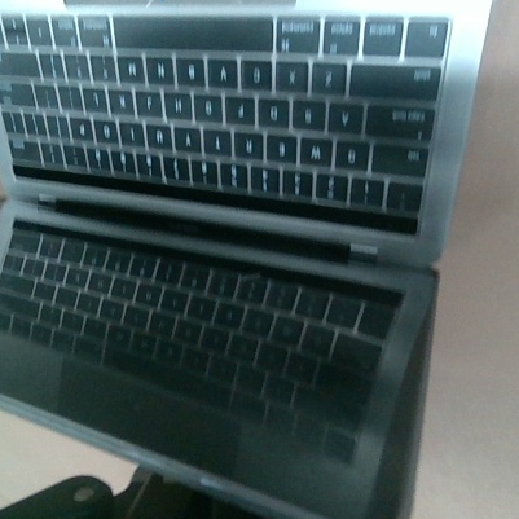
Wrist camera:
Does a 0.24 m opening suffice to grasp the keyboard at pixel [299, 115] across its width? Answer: Yes.
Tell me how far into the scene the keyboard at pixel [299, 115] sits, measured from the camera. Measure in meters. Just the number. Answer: 0.256
